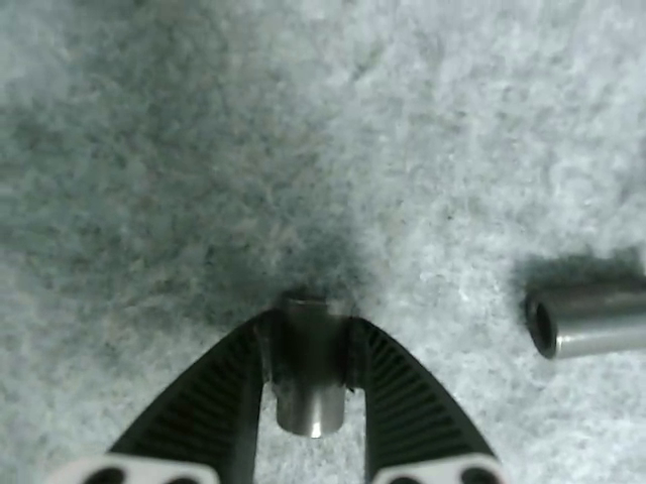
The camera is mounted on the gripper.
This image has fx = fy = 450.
Can you estimate how far the spot at (518, 247) is from the spot at (361, 361), in inches? No need to be exact.
Answer:
Approx. 2 in
Between the sleeve at (308, 387) and the spot at (142, 453), which is further from where the shot was taken?
Answer:
The sleeve at (308, 387)
Please report the distance between the lens and the spot at (518, 247). Use inches. No need to be exact.
Answer:
Approx. 5 in
Measure how far the spot at (216, 179) and the sleeve at (308, 387) are from each other. Use inches. No need to be exact.
Answer:
Approx. 2 in
depth from camera for the spot at (130, 363)
Use inches. No need to be exact.
Answer:
Approx. 5 in
What distance is the spot at (60, 436) from the camera at, in inches? No need to be exact.
Answer:
Approx. 5 in
Please verify whether the lens is less than 8 in from the spot at (361, 361). Return a boolean.
Answer:
True
